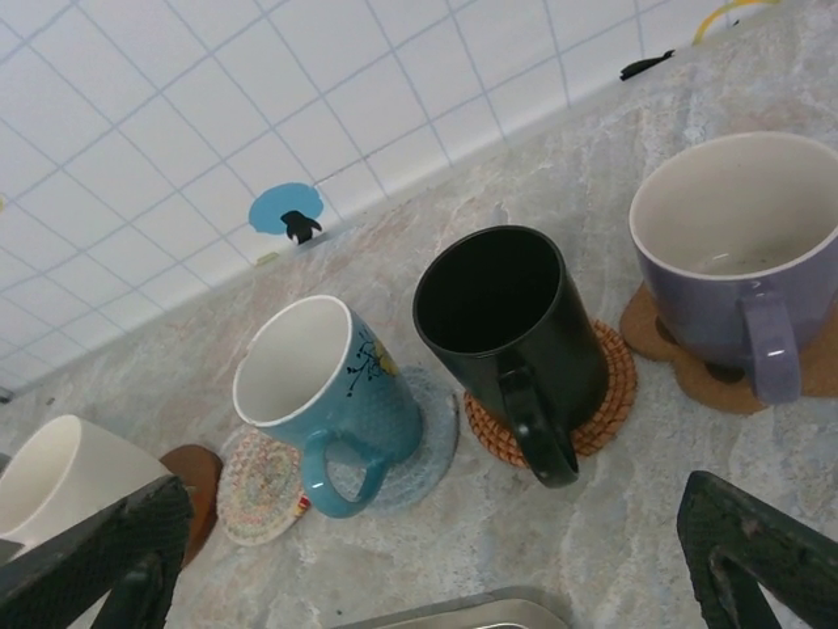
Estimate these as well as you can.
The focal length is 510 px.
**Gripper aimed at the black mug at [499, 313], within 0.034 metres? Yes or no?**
no

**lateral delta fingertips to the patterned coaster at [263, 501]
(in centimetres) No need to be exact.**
12 centimetres left

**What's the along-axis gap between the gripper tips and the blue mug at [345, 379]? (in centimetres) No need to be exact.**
15 centimetres

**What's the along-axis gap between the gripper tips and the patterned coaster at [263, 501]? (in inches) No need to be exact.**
8 inches

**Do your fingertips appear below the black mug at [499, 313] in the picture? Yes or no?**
yes

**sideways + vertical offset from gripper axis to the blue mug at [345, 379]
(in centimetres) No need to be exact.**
4 centimetres left / 7 centimetres down

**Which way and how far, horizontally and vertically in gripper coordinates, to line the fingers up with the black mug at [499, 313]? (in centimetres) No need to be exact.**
4 centimetres right / 6 centimetres down

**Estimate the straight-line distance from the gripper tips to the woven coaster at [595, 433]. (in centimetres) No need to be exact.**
21 centimetres

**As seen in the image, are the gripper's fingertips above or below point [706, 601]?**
above

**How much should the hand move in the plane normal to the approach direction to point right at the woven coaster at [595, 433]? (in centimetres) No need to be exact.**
9 centimetres right / 11 centimetres down

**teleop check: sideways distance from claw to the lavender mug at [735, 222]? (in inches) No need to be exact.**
6 inches right

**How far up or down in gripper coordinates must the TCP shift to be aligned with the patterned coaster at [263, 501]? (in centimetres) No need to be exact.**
21 centimetres down

